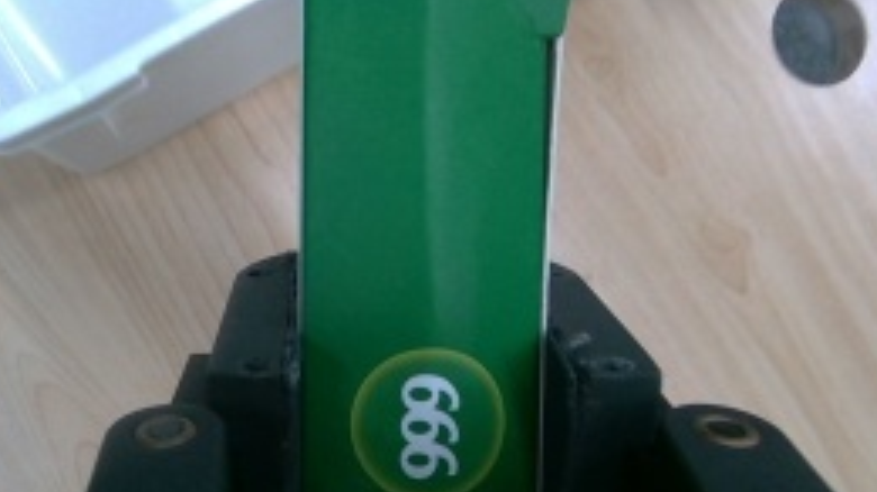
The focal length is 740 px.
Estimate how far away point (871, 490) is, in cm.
34.6
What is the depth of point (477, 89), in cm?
8.0
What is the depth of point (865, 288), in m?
0.35
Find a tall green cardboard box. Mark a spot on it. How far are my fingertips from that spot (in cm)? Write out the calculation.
Where the fingertips would meet: pixel (400, 318), depth ~ 11.2 cm
Tall green cardboard box: pixel (430, 38), depth ~ 7.9 cm
Ahead = object depth - fingertip depth = 7.9 - 11.2 = -3.3 cm
Right of the fingertips ~ 0.1 cm
Down from the fingertips ~ -3.2 cm
Straight-line distance = sqrt(ahead**2 + right**2 + down**2) = sqrt((-3.3)**2 + 0.1**2 + (-3.2)**2) = 4.6 cm
